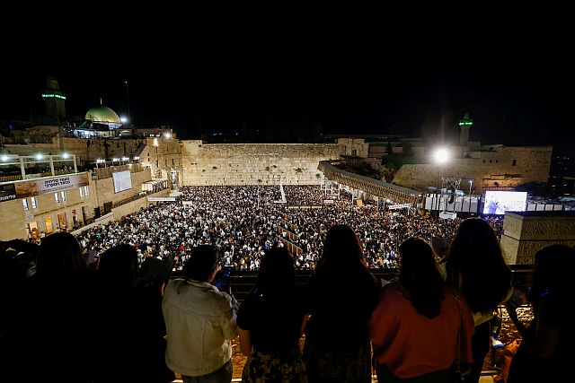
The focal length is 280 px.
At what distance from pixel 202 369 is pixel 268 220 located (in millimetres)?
12783

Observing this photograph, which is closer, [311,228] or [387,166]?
[311,228]

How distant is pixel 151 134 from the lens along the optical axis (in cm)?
3128

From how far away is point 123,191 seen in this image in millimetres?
19875

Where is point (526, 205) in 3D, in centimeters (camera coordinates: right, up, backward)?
(1270, -76, -1502)

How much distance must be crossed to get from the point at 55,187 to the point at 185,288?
53.5ft

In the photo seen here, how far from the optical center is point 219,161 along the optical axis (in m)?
34.0

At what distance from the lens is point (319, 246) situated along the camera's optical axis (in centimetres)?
1042

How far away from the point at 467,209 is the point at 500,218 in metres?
1.85

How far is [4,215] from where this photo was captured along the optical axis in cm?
1105

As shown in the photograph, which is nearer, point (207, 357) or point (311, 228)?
point (207, 357)

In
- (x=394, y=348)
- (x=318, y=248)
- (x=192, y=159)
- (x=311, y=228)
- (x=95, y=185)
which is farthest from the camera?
(x=192, y=159)

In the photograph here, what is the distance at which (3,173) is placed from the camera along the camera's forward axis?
1431cm

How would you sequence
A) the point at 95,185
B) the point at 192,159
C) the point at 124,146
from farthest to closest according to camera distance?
the point at 192,159
the point at 124,146
the point at 95,185

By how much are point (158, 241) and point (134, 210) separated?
36.1ft

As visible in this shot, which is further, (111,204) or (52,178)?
(111,204)

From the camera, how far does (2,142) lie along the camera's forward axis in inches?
736

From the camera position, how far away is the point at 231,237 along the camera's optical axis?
38.9ft

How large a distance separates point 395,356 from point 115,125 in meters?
37.0

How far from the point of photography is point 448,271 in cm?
202

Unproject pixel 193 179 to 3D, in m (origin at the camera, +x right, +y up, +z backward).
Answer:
(-11.26, 1.40, -33.94)

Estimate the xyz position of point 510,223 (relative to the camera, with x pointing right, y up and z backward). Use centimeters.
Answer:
(395, -57, -501)

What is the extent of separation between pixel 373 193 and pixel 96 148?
2449 cm
